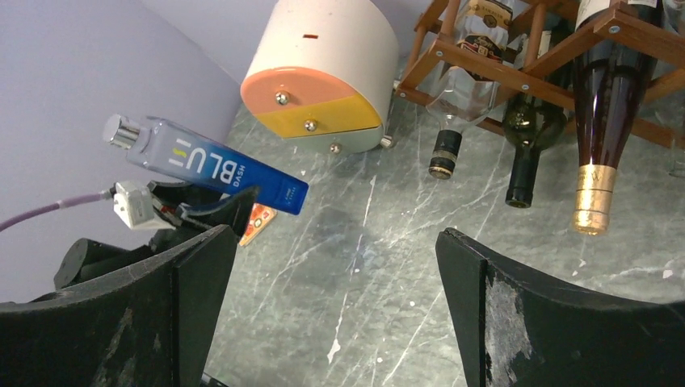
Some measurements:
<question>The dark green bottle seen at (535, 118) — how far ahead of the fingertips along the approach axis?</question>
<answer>roughly 26.0 centimeters</answer>
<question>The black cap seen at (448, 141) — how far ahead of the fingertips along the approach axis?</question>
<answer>roughly 22.6 centimeters</answer>
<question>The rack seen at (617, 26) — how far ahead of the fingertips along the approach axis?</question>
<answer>roughly 20.7 centimeters</answer>
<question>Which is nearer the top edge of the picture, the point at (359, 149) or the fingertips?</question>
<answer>the point at (359, 149)</answer>
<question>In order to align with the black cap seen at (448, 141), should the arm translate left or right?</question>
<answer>right</answer>
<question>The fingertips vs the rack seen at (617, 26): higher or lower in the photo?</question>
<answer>lower</answer>
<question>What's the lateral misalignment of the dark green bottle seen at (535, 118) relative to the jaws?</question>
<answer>right: 23.2 centimeters</answer>
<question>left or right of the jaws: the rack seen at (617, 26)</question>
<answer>right</answer>
